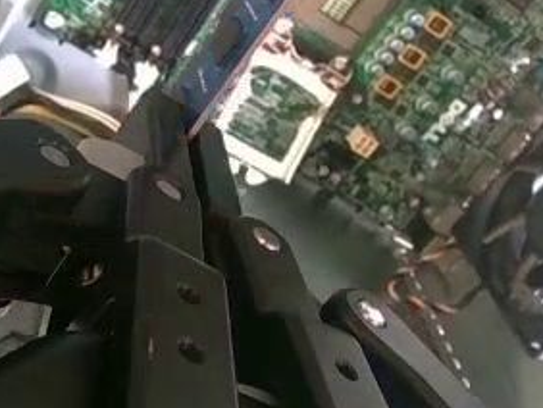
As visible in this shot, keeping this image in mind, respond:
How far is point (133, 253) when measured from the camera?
0.093m

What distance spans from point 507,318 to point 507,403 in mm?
37

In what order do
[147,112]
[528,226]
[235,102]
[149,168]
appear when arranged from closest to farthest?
[149,168] < [147,112] < [528,226] < [235,102]

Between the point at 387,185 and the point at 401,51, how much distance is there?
7.8cm

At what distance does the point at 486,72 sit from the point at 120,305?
338mm

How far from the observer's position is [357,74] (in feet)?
1.259

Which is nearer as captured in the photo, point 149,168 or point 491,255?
point 149,168

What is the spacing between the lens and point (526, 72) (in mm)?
396

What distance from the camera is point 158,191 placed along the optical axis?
11.4 centimetres

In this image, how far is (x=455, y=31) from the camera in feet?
1.247

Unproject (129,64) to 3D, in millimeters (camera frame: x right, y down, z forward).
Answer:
(-67, -66, 353)

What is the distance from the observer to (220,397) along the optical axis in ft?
0.256

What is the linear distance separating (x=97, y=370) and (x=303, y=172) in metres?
0.331

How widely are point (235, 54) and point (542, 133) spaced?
24.1 centimetres

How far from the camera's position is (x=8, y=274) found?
0.337 ft

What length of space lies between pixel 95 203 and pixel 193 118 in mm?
50

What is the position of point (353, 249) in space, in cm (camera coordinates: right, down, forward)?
(4.0, 2.2, 39.7)

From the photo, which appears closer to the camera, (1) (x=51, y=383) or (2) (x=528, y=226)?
(1) (x=51, y=383)

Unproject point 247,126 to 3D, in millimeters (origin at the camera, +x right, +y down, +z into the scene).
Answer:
(-13, -40, 389)

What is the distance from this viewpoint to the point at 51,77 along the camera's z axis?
37.1 cm

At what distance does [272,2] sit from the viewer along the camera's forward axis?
14.9 centimetres

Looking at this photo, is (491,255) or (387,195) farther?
(387,195)

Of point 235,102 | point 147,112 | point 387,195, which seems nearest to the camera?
point 147,112
